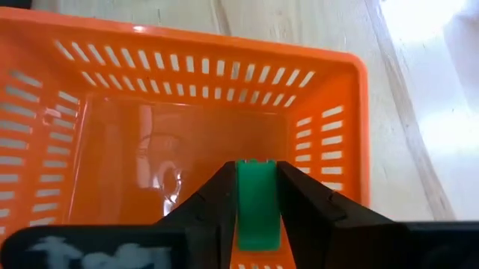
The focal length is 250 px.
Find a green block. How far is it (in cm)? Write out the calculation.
Location: (258, 229)
Opposite edges: (258, 162), (258, 250)
Size in pixels = 250 - 162 = 88 px
True size: about 3.4 cm
Distance = focal length * true size / size in pixels = 250 * 3.4 / 88 = 9.7 cm
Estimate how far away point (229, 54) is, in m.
0.10
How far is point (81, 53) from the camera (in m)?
0.11
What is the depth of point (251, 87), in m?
0.13
